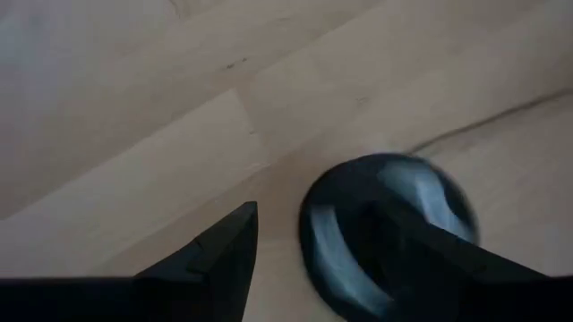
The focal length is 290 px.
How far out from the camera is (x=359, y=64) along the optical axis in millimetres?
144

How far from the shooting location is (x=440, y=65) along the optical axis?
5.68 inches

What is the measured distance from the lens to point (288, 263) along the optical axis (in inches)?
5.52

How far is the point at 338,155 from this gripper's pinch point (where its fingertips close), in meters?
0.04

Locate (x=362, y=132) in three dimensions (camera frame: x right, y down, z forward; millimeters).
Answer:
(36, -15, 143)

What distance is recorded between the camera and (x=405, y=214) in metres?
0.09

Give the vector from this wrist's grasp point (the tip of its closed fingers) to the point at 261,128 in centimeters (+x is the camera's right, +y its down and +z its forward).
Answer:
(-2.3, -3.6, 3.3)

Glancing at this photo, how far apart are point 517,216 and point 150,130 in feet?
0.61

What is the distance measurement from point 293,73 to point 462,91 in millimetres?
85

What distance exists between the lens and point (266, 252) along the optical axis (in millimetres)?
140

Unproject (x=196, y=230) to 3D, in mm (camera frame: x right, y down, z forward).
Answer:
(-45, 32, 141)

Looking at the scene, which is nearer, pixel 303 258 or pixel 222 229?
pixel 222 229

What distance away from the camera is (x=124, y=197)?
0.465ft

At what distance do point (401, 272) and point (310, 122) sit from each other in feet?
0.27

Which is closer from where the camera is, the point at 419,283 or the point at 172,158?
the point at 419,283

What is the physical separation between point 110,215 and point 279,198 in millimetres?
83

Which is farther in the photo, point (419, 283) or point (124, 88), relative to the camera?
point (124, 88)

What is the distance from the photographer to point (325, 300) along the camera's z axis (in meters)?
0.14

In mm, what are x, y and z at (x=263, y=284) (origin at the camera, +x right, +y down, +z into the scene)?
(-12, 59, 140)

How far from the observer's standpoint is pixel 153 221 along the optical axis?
14.1 cm

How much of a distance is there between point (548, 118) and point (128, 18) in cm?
21.7

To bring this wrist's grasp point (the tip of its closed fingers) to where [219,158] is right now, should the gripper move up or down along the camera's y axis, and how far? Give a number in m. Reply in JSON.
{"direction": "up", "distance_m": 0.022}

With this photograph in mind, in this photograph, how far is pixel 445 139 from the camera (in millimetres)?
143

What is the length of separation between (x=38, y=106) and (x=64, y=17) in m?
0.05

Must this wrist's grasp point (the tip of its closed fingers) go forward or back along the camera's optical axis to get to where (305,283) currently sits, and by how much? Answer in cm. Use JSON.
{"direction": "forward", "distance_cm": 3.0}
